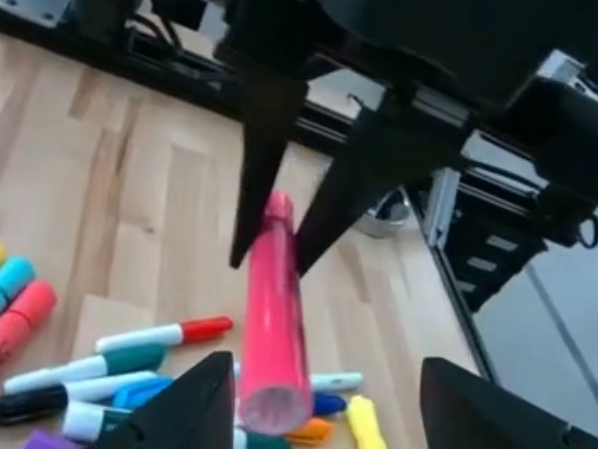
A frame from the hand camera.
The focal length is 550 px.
Pulling a string tight with the red cap at pixel 34,302 as the anchor and the red-capped white marker at pixel 200,329 as the far end, which way does it stretch in the image, left or right?
=> right
Suppose the planner mirrors the frame horizontally. Which side, right or left, holds the red cap at pixel 34,302?
=> right
Would the red cap at pixel 34,302 need a longer hook than the pink highlighter at pixel 274,382 to pull it in to the camera?
=> yes
A robot must reject the incorrect claim about distance to the camera. Which does it reject: the red-capped white marker at pixel 200,329 is nearer or the pink highlighter at pixel 274,382 is nearer?
=> the red-capped white marker is nearer
Suppose a fan blew on the red-capped white marker at pixel 200,329 from the side that faces away from the centre of the picture. Which way would it get pushed, left or right?
=> right
